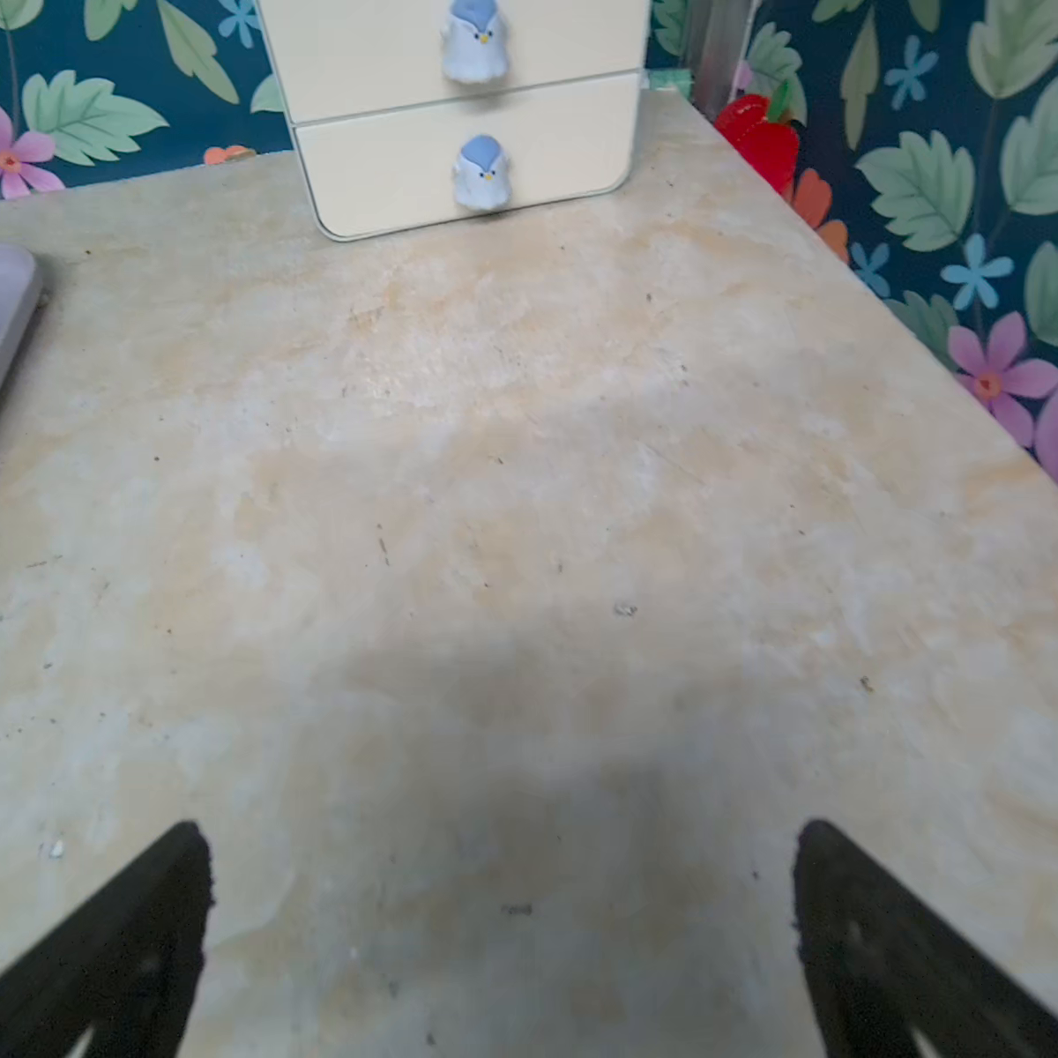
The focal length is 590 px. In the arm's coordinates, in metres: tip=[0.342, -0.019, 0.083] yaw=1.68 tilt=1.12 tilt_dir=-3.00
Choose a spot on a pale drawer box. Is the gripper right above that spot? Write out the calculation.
Pale drawer box: at (464, 118)
Where the gripper would land: (524, 914)
Error right in the picture: about -0.019 m
Error up in the picture: about 0.295 m
Picture right, in the arm's axes = (cos(yaw), sin(yaw)) = (cos(1.68), sin(1.68)) = (-0.109, 0.994)
Picture up, in the arm's axes = (-sin(yaw), cos(yaw)) = (-0.994, -0.109)
Move = error right * picture right + error up * picture up = -0.019 * (-0.109, 0.994) + 0.295 * (-0.994, -0.109) = (-0.291, -0.051) m
Target = tip + move = (0.342, -0.019) + (-0.291, -0.051) = (0.051, -0.070) m
Distance to move = sqrt((-0.291)^2 + (-0.051)^2) = 0.295 m
Lined up (within 0.02 m)? 0.295 >= 0.02, so no
